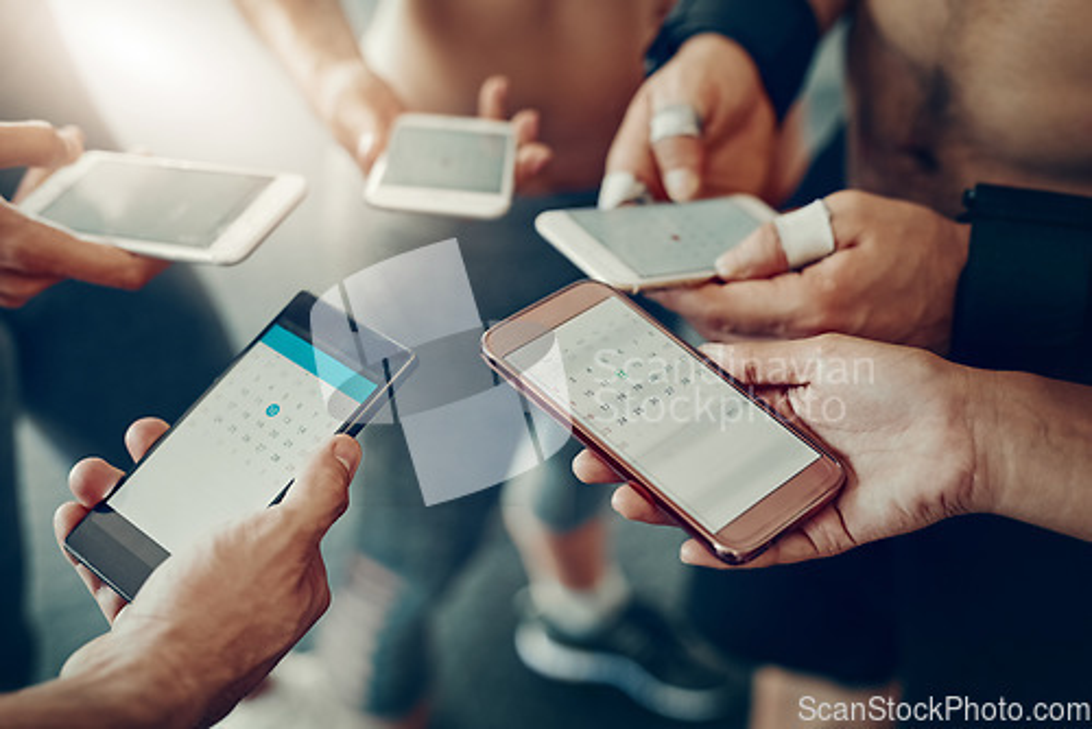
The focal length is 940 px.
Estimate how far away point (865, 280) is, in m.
0.383
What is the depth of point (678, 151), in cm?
42.7
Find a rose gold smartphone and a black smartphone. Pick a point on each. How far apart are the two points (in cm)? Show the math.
Rose gold smartphone: at (667, 417), depth: about 34.6 cm
Black smartphone: at (241, 437), depth: about 34.0 cm
Gap in the image plane: about 15.4 cm
Depth gap = 34.6 - 34.0 = 0.6 cm
Distance = sqrt(gap in the image plane^2 + depth gap^2) = sqrt(15.4^2 + 0.6^2) = 15.4 cm
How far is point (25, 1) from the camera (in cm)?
37.4
